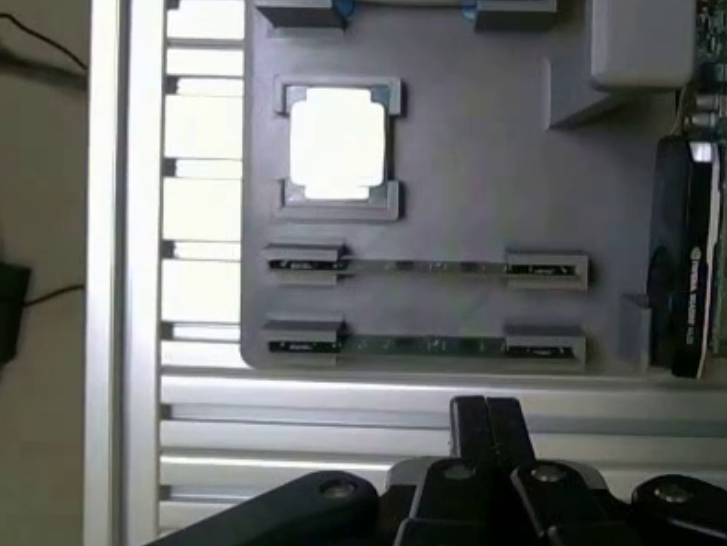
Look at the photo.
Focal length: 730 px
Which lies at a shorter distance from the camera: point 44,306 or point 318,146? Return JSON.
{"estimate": "point 318,146"}
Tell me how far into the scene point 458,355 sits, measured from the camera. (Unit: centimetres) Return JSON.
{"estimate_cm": 34.2}
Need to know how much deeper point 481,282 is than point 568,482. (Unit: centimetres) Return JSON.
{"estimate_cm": 22.7}
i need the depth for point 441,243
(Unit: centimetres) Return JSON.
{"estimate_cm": 33.6}
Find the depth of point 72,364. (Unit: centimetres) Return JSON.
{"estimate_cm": 129.6}
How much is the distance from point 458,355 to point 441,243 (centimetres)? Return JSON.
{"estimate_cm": 5.4}
